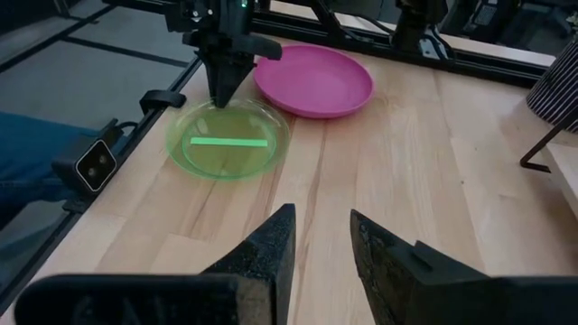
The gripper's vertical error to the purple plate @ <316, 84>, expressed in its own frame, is 0.009 meters up.
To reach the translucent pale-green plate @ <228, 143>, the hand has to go left.
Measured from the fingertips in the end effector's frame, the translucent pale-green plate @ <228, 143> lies 0.091 meters left, 0.052 meters down and 0.270 meters forward.
